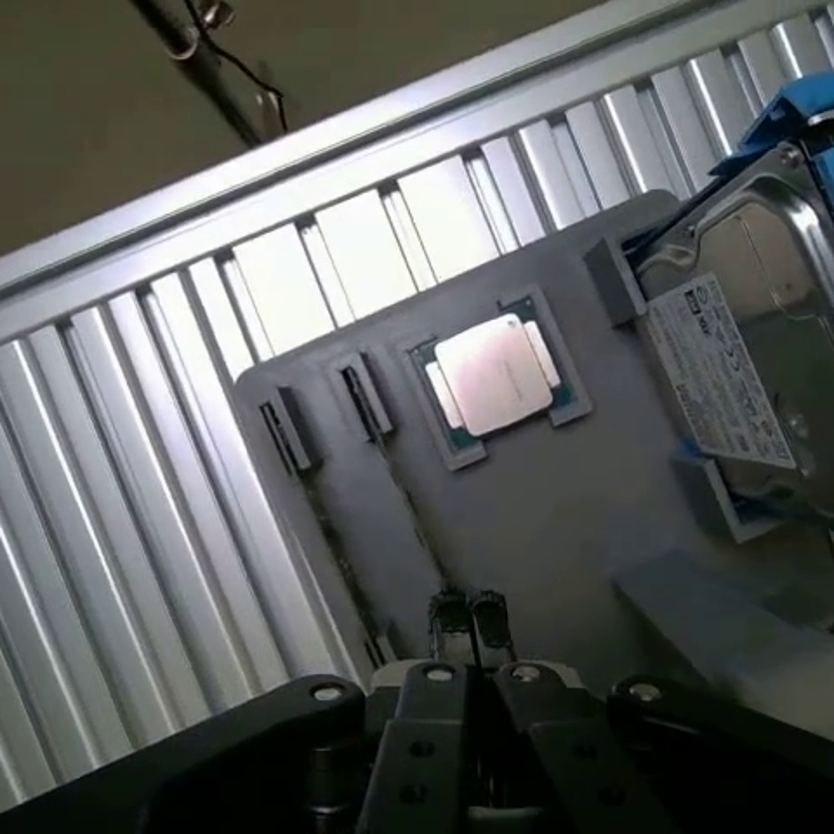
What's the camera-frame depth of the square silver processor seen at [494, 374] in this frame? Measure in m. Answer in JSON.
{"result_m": 0.276}
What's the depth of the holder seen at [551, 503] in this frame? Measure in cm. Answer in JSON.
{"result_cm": 28.9}
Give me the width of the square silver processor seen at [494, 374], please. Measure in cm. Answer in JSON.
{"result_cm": 4.4}
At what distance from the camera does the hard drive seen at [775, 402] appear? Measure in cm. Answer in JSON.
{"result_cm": 18.8}
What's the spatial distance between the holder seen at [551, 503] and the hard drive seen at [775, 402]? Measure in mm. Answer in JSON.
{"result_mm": 117}
